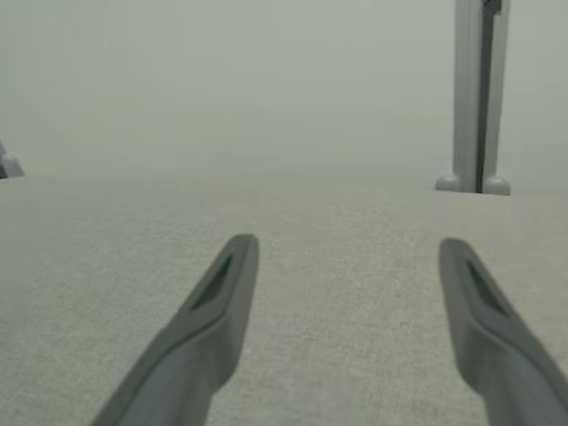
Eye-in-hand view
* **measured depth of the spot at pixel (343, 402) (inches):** 8.6
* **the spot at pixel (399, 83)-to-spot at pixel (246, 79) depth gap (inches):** 4.4
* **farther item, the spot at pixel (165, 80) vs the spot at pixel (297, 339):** spot at pixel (165, 80)
